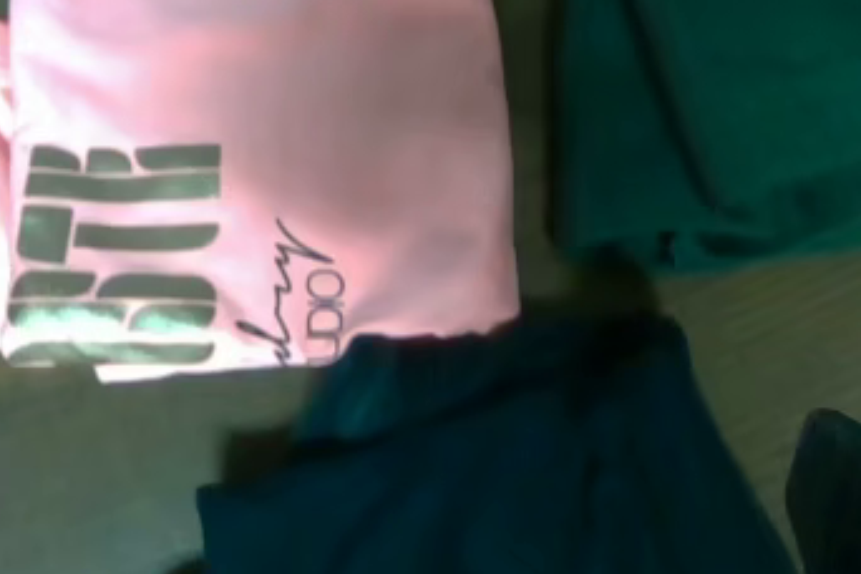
tool-frame move to the black fabric near (507, 489) = Right by 3.6 cm, down by 11.6 cm and forward by 11.0 cm.
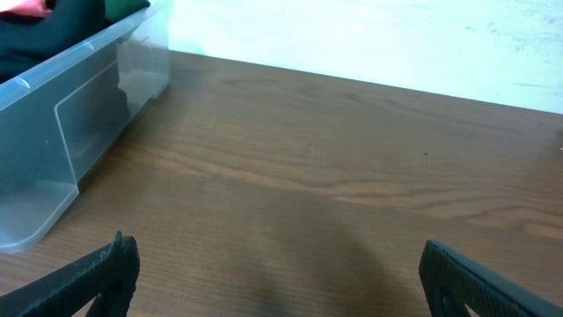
tool-frame move to the container near (71, 102) = Left by 19.2 cm, up by 0.9 cm and forward by 18.4 cm.
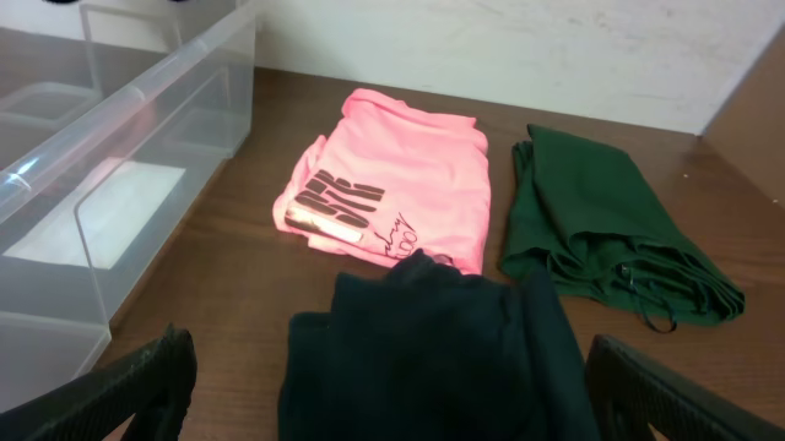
tool-frame move to the container near (115, 140) = Left by 13.8 cm, up by 2.5 cm and forward by 12.3 cm.
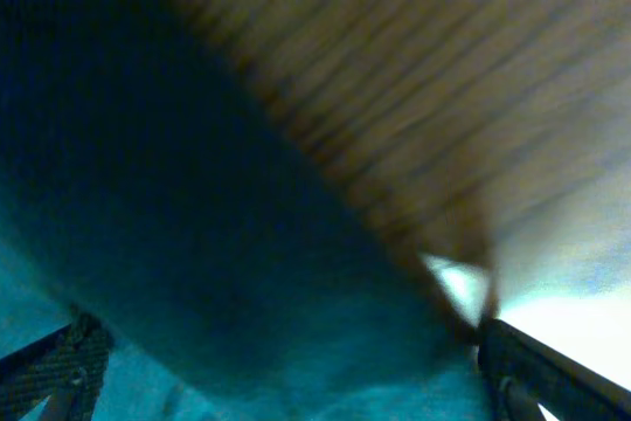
tool-frame move to the dark navy garment near (104, 147) = Left by 3.9 cm, up by 5.0 cm and forward by 0.5 cm.
